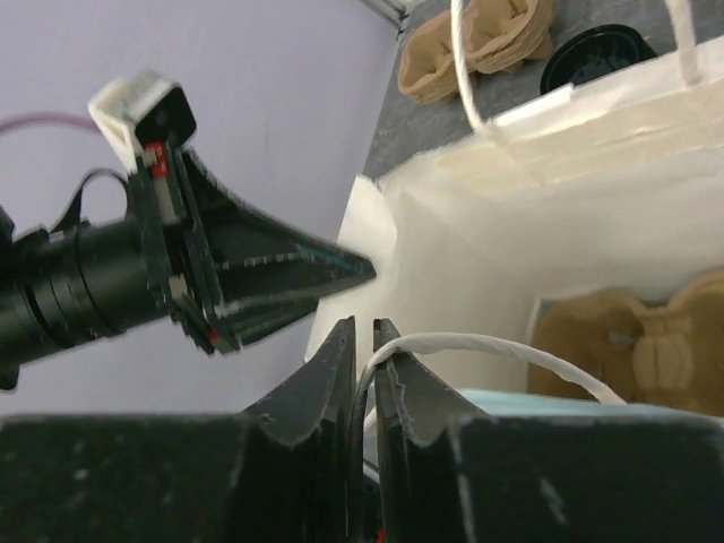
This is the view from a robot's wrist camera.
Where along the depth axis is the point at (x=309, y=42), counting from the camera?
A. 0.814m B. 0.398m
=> A.
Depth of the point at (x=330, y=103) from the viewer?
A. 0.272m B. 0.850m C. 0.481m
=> B.
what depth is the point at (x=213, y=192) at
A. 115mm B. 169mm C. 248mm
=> C.
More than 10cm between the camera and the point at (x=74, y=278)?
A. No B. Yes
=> B.
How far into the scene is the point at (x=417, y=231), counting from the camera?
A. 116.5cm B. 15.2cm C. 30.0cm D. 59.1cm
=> C.
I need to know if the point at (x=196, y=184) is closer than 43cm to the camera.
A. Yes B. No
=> A.
